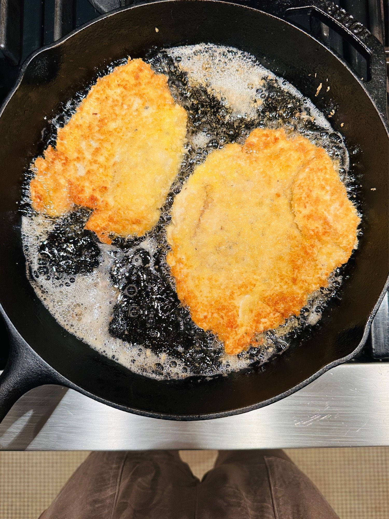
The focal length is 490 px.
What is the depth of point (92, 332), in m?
0.38
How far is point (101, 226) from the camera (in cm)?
36.9
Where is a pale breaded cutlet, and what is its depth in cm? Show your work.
Pixel: (258, 234)
Edges: (206, 329), (308, 141)
Size in pixels = √((308 - 206)² + (329 - 141)²) = 214 px
Actual size ≈ 16.0 cm
Distance from the camera = focal length · actual size / size in pixels = 490 · 16.0 / 214 = 36.6 cm
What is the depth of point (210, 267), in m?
0.36
